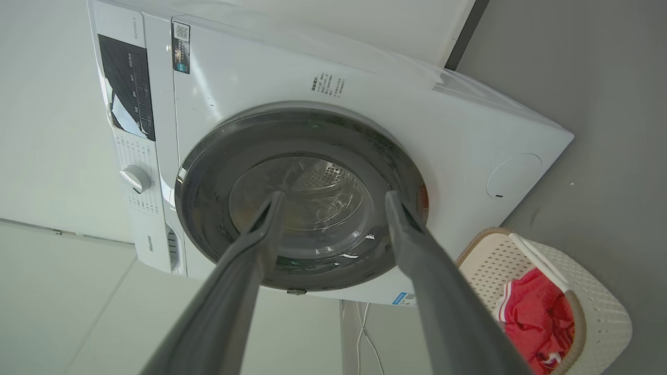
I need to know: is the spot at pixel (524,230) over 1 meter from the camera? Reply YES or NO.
NO
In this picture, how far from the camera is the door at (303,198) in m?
0.594 meters
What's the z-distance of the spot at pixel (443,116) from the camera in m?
0.428 meters
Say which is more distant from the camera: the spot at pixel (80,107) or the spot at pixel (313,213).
The spot at pixel (80,107)
